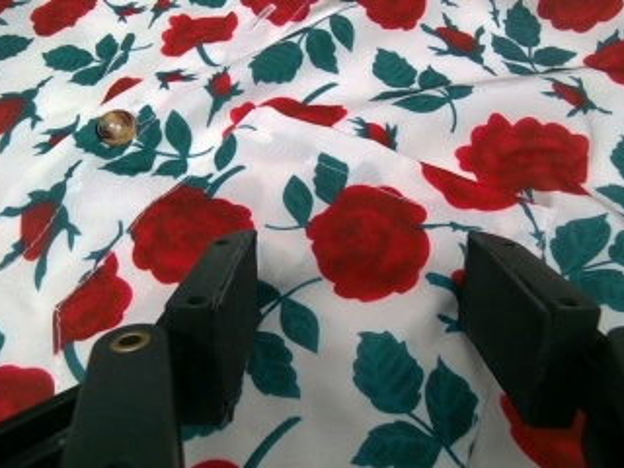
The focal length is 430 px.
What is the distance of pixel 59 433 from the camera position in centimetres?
6.2

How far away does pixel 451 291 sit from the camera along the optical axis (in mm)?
110

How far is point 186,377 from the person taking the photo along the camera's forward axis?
68mm

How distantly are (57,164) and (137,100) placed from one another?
33 millimetres

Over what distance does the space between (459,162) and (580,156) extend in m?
0.039

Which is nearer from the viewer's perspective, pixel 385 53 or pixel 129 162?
pixel 129 162

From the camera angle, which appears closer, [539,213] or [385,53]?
[539,213]

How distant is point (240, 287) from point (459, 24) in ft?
0.478

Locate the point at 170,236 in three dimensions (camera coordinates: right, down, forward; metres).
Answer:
(-0.039, 0.001, 0.119)

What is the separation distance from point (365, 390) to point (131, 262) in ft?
0.232

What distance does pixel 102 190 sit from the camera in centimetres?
13.1

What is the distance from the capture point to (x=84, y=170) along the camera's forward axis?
0.134 meters

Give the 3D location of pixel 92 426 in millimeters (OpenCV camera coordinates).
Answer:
(-25, 22, 49)

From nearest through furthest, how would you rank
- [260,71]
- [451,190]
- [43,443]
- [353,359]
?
1. [43,443]
2. [353,359]
3. [451,190]
4. [260,71]

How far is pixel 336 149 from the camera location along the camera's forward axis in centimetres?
13.5

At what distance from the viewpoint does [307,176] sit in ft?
0.425

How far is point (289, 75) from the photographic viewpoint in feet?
0.496
